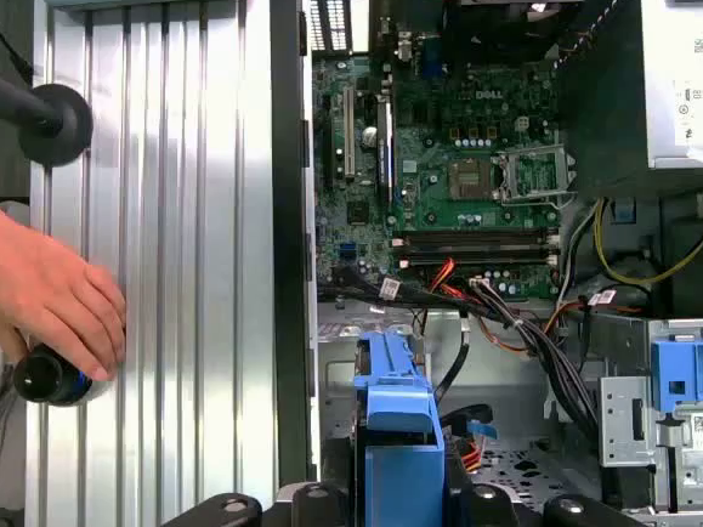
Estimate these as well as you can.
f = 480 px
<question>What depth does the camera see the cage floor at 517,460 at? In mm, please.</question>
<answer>~439 millimetres</answer>
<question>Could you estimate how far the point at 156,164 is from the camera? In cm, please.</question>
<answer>~50 centimetres</answer>
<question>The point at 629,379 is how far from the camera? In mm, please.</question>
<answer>~319 millimetres</answer>
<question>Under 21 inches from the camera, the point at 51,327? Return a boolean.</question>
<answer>true</answer>
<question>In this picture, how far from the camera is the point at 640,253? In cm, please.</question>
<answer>~47 centimetres</answer>
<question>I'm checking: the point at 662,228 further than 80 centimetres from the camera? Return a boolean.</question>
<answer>false</answer>
